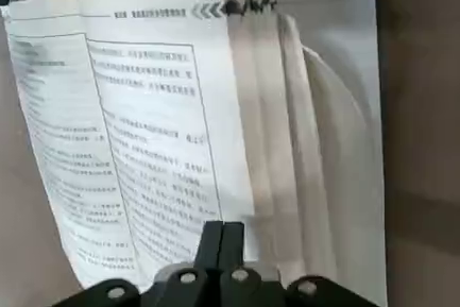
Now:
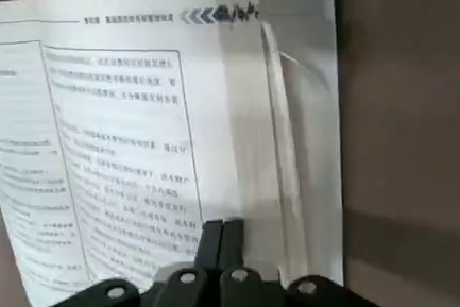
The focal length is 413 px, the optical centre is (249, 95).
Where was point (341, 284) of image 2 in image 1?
[385, 262]
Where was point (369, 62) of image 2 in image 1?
[412, 45]
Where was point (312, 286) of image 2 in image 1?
on the gripper
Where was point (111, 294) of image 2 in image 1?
on the gripper
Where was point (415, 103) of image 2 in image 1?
out of view
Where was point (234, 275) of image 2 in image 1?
on the gripper
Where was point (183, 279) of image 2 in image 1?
on the gripper
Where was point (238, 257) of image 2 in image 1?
on the gripper
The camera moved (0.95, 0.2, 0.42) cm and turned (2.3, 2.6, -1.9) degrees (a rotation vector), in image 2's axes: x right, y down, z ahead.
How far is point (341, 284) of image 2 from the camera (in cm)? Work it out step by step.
Match in image 1: (385, 262)
Lens distortion: small
Without the rotation = (385, 262) rotated by (-2.3, -2.6, 1.9) degrees = (361, 283)
Shift in x = 361 - 341 = 20 px
Pixels from centre = 361 - 249 = 112 px
Depth = (focal length × move right - pixels from centre × move ahead) / shift = (413 × 0.95 - 112 × 0.42) / 20 = (392.35 - 47.04) / 20 = 345.31 / 20 = 17.3 cm
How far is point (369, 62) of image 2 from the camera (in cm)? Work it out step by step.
Match in image 1: (412, 45)
Lens distortion: small
Without the rotation = (412, 45) rotated by (-2.3, -2.6, 1.9) degrees = (391, 67)
Shift in x = 391 - 369 = 22 px
Pixels from centre = 391 - 249 = 142 px
Depth = (focal length × move right - pixels from centre × move ahead) / shift = (413 × 0.95 - 142 × 0.42) / 22 = (392.35 - 59.64) / 22 = 332.71 / 22 = 15.1 cm
